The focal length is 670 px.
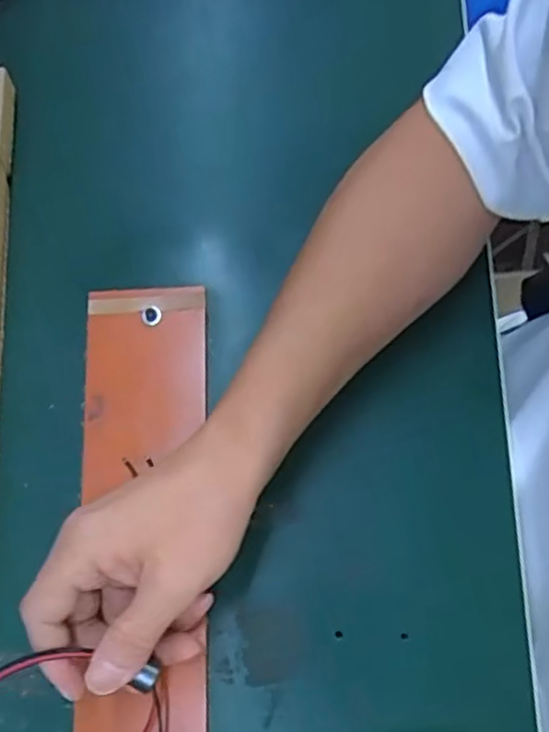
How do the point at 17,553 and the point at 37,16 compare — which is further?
the point at 37,16

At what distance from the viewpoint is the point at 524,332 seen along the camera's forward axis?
473mm

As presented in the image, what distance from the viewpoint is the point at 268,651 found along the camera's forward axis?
342 millimetres

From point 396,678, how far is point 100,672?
0.162m

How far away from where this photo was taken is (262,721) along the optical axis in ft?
1.067

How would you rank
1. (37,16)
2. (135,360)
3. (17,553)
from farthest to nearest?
(37,16) > (135,360) > (17,553)

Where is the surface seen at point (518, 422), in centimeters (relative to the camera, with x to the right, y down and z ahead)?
(13.8, 3.8, 40.9)

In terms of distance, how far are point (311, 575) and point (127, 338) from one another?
7.08 inches

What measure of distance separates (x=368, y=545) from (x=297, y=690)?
92mm

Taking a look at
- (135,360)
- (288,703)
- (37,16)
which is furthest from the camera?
(37,16)

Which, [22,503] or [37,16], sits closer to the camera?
[22,503]

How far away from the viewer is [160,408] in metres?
0.388

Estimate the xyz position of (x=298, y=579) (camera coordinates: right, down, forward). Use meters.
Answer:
(0.014, 0.121, 0.364)

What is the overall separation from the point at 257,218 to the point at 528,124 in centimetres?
18.8

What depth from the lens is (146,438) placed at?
37.6 cm

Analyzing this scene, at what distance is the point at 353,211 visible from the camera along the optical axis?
367 mm

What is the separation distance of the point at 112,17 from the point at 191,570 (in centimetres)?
42.7

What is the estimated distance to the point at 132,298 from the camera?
420 millimetres

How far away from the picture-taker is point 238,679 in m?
0.334

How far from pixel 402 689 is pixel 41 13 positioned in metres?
0.521

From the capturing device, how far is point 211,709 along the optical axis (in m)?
0.327

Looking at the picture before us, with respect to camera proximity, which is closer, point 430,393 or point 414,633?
point 414,633

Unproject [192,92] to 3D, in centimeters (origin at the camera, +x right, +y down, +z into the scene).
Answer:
(-6.3, -18.4, 53.2)
